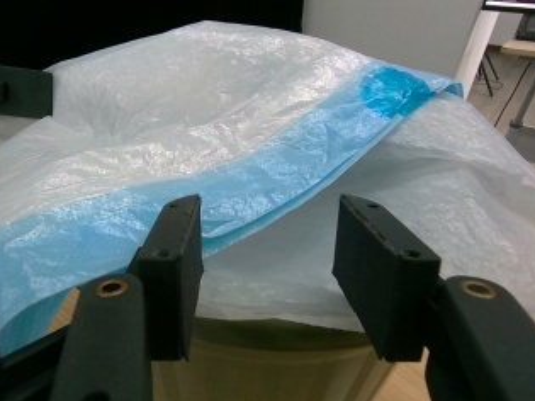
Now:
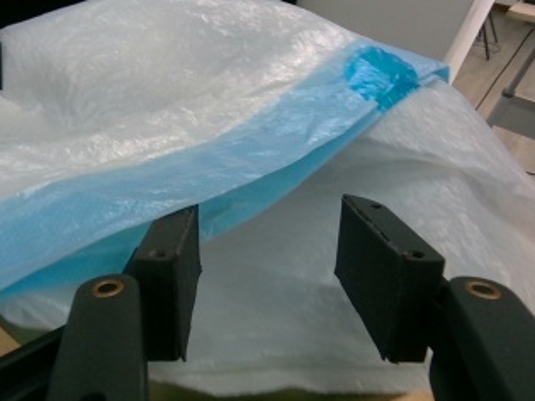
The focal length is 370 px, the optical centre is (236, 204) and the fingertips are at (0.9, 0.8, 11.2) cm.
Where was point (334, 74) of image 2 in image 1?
[351, 93]
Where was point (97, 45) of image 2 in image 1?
[143, 75]
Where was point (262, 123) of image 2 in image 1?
[289, 137]
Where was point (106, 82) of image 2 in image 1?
[151, 106]
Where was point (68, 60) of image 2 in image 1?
[117, 88]
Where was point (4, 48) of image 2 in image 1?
[56, 80]
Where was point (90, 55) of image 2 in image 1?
[137, 84]
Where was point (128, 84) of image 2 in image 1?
[170, 107]
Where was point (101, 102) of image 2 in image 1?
[146, 123]
